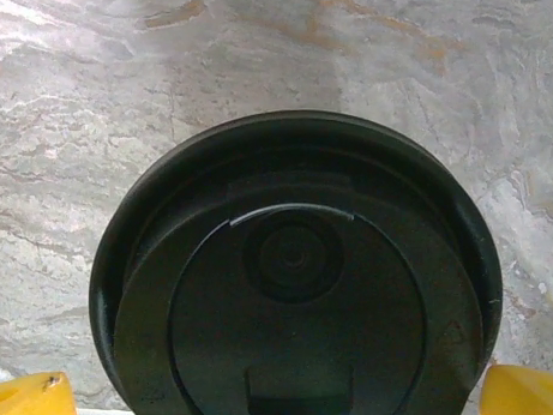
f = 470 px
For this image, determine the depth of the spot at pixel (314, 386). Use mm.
90 millimeters.

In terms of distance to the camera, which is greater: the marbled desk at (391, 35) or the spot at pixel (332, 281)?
The marbled desk at (391, 35).

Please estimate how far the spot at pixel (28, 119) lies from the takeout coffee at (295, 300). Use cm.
16.1 centimeters.

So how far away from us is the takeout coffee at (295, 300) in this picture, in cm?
8.6 centimeters.

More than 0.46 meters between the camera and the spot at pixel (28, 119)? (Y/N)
N.

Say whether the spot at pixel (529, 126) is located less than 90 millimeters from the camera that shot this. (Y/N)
N.

